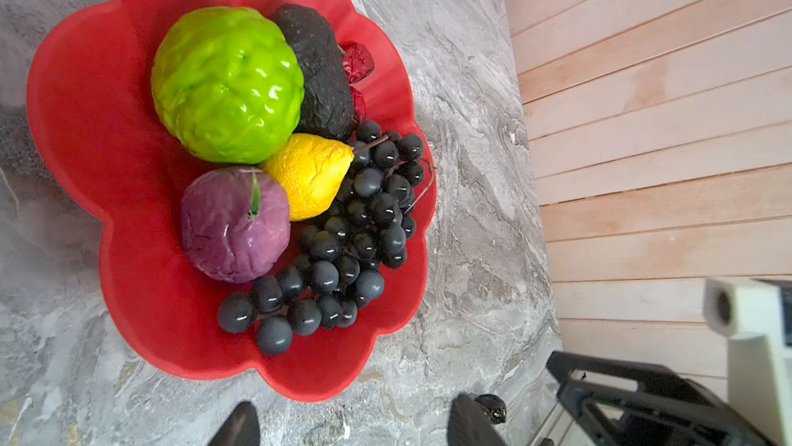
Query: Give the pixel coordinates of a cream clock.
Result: No cream clock in this image
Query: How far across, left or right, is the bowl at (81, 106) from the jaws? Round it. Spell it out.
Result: Eleven centimetres left
